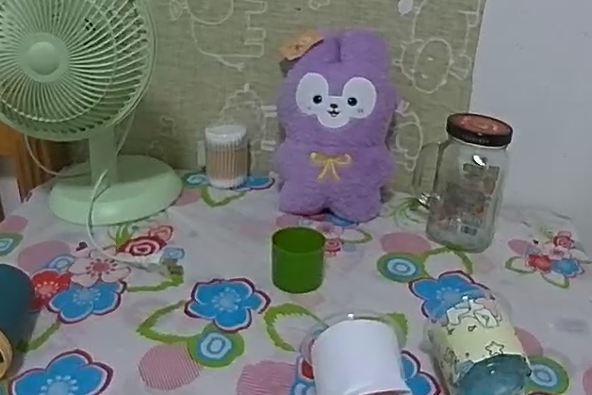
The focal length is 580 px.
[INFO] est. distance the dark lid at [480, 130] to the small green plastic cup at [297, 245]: 22.4cm
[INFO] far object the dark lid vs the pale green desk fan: The dark lid
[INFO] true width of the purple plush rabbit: 12.7cm
